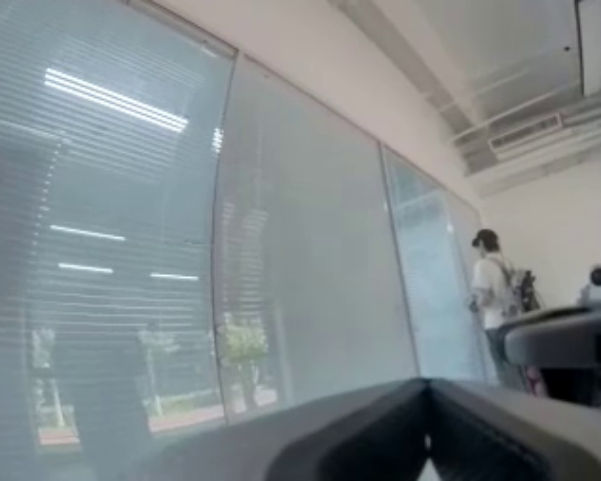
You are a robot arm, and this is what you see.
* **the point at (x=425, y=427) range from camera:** 9 centimeters
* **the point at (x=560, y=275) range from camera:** 212 centimeters
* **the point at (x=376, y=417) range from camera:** 7 centimeters
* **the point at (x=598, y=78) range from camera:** 122 centimeters
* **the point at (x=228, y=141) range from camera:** 105 centimeters
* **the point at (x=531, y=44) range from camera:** 164 centimeters
